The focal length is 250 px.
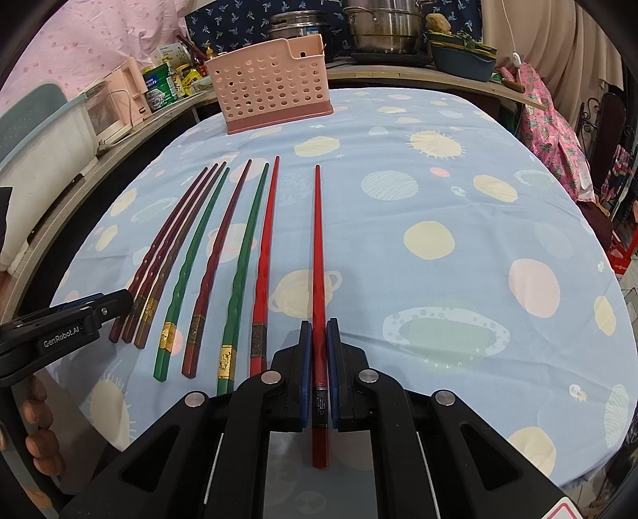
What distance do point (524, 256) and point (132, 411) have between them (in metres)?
0.289

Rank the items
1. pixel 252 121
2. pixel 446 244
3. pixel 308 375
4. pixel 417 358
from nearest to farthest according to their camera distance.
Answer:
pixel 308 375, pixel 417 358, pixel 446 244, pixel 252 121

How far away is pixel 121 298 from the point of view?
140 mm

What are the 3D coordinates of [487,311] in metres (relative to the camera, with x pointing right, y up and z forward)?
(0.097, -0.025, 0.118)

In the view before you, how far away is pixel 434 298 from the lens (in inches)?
5.12

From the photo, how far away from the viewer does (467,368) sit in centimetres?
10.3

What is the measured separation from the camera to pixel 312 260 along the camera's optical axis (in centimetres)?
16.2

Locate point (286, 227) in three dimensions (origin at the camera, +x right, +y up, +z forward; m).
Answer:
(-0.026, 0.031, 0.185)

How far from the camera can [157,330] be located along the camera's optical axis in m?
0.144

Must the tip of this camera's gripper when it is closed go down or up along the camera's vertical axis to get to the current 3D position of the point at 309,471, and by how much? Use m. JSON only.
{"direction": "down", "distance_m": 0.057}

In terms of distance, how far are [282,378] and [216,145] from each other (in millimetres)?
386

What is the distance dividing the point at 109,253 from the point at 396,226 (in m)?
0.313

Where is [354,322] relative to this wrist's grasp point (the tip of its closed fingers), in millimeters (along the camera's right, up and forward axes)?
(17, 7, 1)

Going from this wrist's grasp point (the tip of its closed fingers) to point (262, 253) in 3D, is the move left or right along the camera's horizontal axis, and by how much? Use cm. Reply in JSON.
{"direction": "left", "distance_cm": 4.2}

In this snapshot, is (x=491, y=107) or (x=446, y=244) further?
(x=491, y=107)

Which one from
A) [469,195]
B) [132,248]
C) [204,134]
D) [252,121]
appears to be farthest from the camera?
[204,134]

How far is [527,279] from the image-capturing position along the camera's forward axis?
122 millimetres

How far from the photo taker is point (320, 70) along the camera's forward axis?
29.0 cm

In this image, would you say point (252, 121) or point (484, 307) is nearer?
point (484, 307)

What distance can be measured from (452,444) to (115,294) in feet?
0.687

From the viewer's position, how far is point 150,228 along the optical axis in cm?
22.4

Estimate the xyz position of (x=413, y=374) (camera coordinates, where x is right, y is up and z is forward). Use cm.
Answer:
(4.6, -5.2, 10.8)

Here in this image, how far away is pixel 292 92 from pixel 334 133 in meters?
0.129

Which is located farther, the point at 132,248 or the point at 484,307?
the point at 132,248

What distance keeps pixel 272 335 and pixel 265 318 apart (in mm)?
11

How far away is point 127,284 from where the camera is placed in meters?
0.179

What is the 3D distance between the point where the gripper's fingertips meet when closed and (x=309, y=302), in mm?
23
